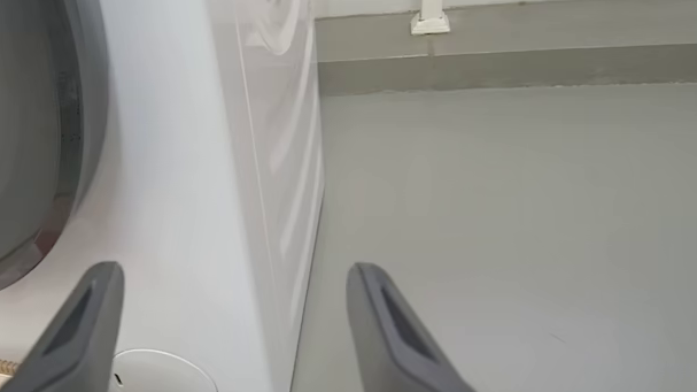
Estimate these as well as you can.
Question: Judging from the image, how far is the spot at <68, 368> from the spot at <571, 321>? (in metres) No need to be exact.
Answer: approximately 0.71 metres

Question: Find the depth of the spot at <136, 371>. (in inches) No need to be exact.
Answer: approximately 20 inches

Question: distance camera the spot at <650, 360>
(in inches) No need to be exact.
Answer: approximately 26 inches

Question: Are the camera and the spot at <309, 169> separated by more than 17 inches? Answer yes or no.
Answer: yes

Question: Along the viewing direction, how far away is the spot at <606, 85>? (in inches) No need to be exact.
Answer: approximately 47 inches

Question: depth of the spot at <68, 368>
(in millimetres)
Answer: approximately 73 millimetres

